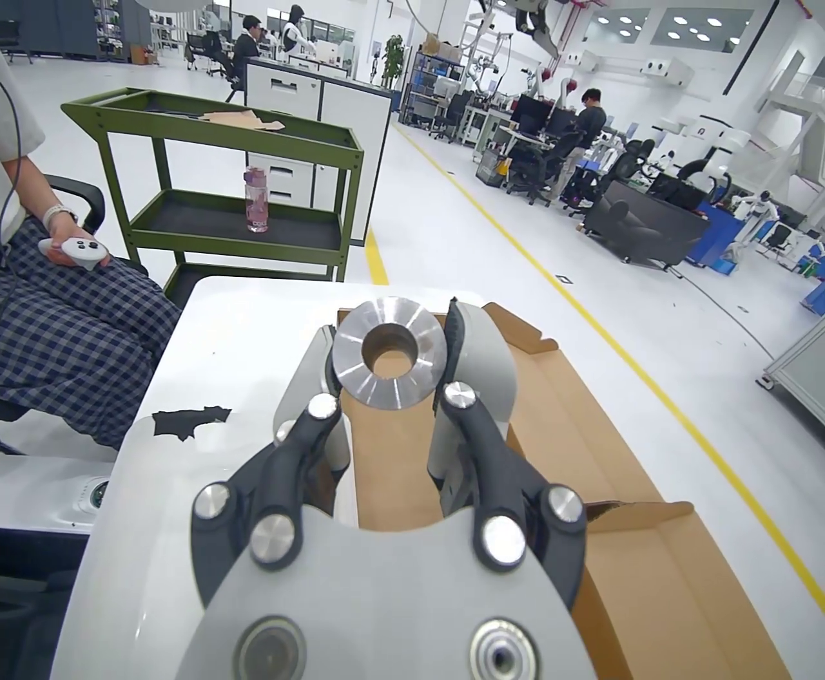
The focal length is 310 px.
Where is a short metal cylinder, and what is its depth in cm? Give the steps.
Location: (365, 336)
Edge pixels: (332, 353), (446, 353)
Apparent size = 446 - 332 = 114 px
Actual size ≈ 4.0 cm
Distance = focal length * actual size / apparent size = 310 * 4.0 / 114 = 10.9 cm
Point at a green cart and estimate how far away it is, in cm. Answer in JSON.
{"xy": [178, 220], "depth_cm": 101.0}
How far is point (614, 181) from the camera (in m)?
3.460
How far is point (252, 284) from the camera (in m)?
0.598
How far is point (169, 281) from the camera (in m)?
1.091
